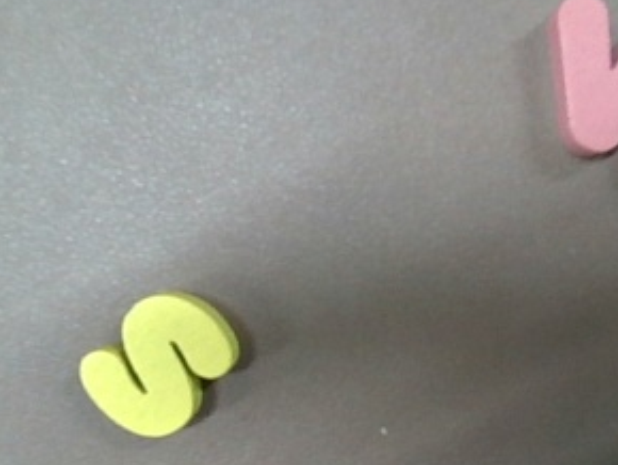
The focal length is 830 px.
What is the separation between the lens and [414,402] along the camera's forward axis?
14.5cm

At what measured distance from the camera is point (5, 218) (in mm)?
147

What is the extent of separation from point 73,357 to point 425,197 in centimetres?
6.8

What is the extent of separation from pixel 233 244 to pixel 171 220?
11mm

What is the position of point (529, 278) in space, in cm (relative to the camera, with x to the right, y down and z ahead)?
(3.9, 0.8, 14.4)

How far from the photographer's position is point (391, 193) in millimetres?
145

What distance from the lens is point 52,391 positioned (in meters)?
0.146

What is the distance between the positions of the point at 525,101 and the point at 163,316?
0.072m

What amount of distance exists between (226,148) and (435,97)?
37 mm

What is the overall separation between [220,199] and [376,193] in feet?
0.088

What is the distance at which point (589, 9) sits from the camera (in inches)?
5.44

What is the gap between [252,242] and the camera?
0.478ft

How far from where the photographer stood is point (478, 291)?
0.145 metres

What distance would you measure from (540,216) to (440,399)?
1.45 inches

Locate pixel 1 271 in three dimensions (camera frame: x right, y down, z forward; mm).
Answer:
(-53, 7, 147)

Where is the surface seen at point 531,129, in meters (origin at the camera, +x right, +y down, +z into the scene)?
(0.039, -0.018, 0.145)

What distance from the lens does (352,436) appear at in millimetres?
145

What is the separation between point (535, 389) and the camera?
14.4 cm
